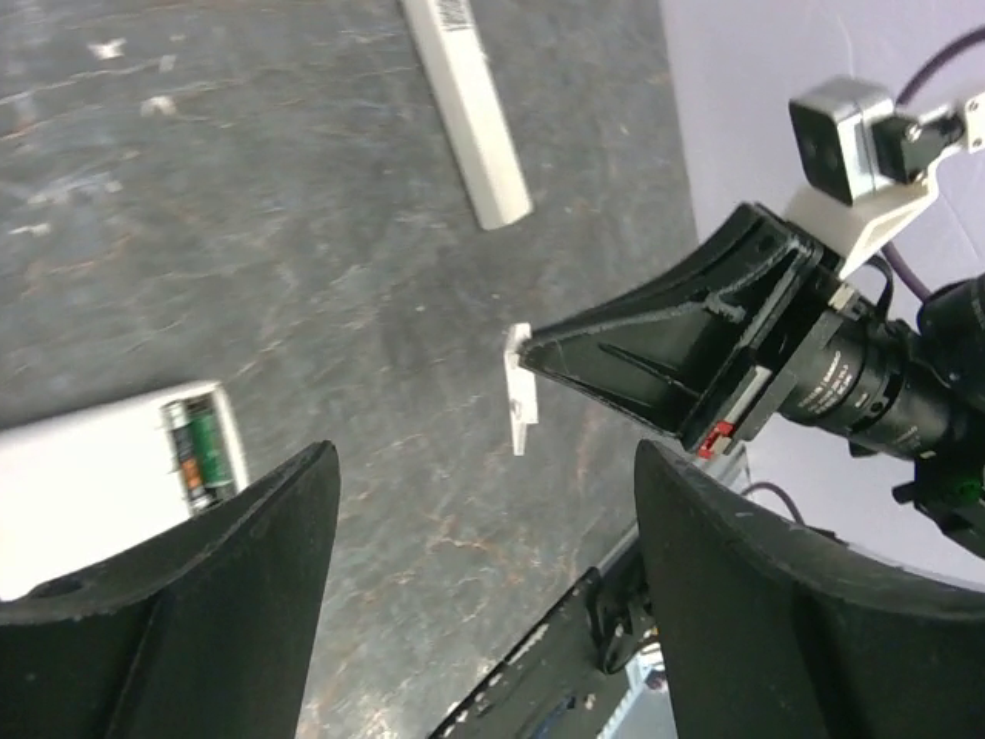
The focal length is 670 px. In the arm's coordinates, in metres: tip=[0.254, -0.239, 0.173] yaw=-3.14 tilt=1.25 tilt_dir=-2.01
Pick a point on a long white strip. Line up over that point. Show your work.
Long white strip: at (467, 76)
Spot straight below the gripper: (167, 462)
Offset right in the picture ≈ 0.154 m
Offset up in the picture ≈ 0.224 m
Picture right, in the arm's axes = (cos(yaw), sin(yaw)) = (cos(-3.14), sin(-3.14)) = (-1.000, -0.002)
Picture up, in the arm's axes = (-sin(yaw), cos(yaw)) = (0.002, -1.000)
Move = offset right × picture right + offset up × picture up = 0.154 × (-1.000, -0.002) + 0.224 × (0.002, -1.000) = (-0.154, -0.224) m
Target = tip + move = (0.254, -0.239) + (-0.154, -0.224) = (0.100, -0.463) m
Length of the move = √((-0.154)² + (-0.224)²) = 0.272 m
Already lined up (within 0.02 m)? 0.272 ≥ 0.02, so no
